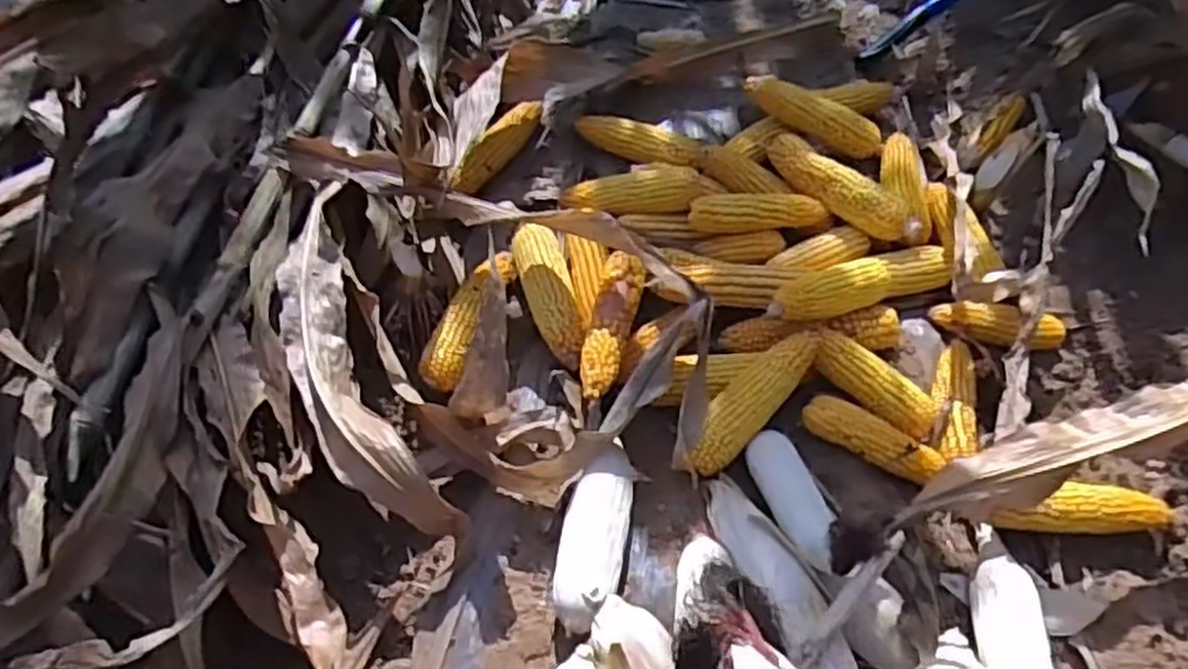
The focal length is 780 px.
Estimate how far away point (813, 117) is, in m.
1.021
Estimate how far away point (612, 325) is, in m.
0.848
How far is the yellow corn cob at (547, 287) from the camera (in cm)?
91.5
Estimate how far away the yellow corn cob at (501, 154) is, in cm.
109.8
